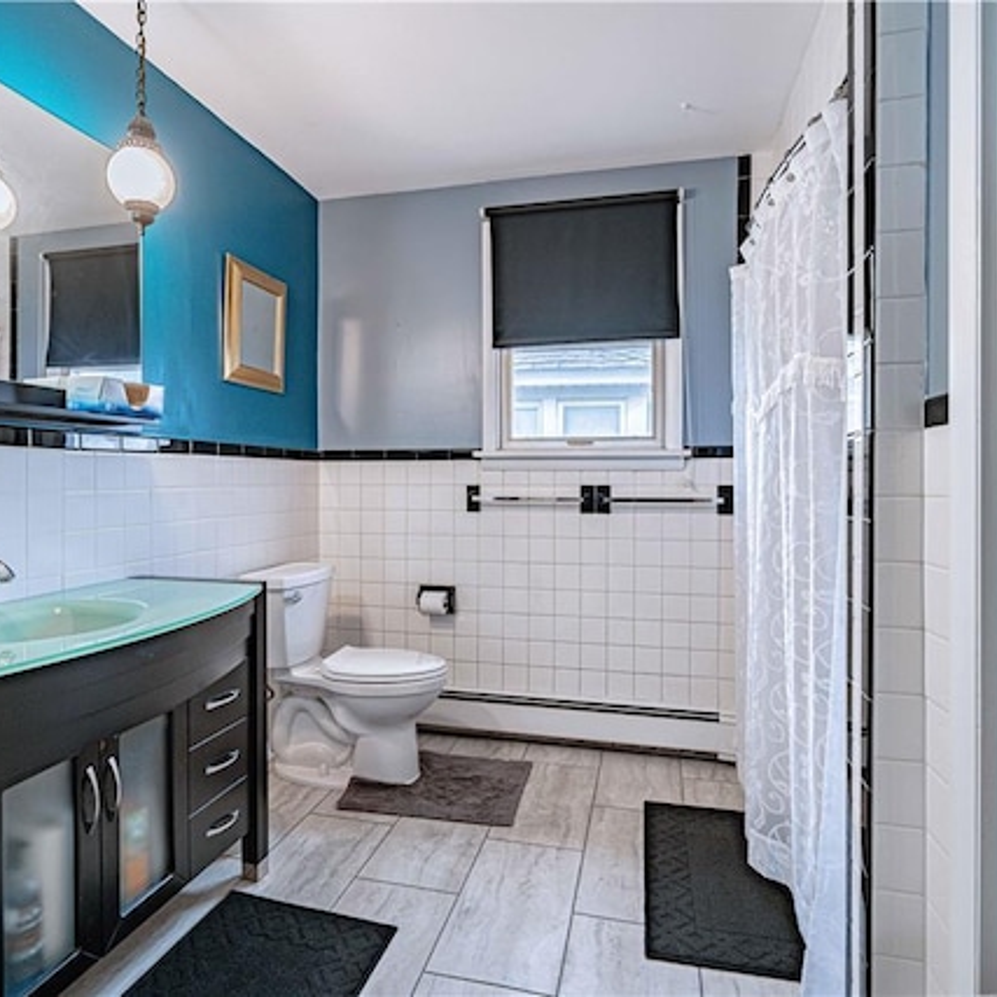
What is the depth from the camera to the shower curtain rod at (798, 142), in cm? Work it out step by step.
Edges: (850, 82), (747, 210)
True size parallel to the image plane ≈ 37.0 cm
Size in pixels = √((850 - 747)² + (210 - 82)²) = 164 px
Focal length ≈ 690 px
Distance from the camera = focal length · true size / size in pixels = 690 · 37.0 / 164 = 155.7 cm
